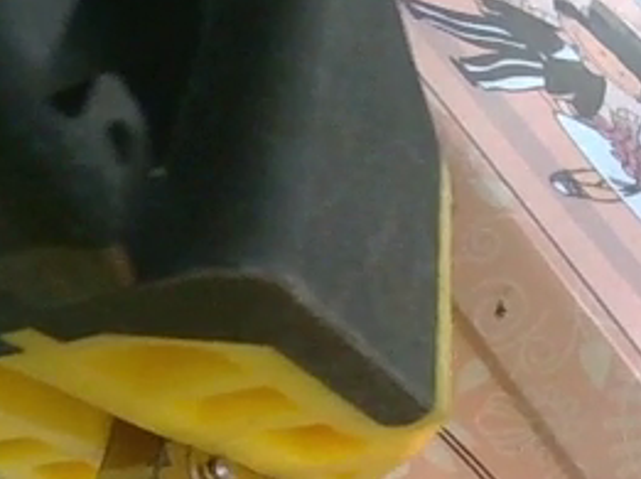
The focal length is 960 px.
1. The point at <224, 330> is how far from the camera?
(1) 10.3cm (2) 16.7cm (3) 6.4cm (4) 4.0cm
(3) 6.4cm
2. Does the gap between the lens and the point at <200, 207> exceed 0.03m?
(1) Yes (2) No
(1) Yes
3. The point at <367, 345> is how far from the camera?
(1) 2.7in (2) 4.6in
(1) 2.7in
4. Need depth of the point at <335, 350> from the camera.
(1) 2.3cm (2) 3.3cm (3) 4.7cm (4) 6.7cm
(4) 6.7cm
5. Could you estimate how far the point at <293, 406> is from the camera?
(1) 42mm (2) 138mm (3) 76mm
(3) 76mm
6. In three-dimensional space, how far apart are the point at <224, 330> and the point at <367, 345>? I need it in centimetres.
1.1cm
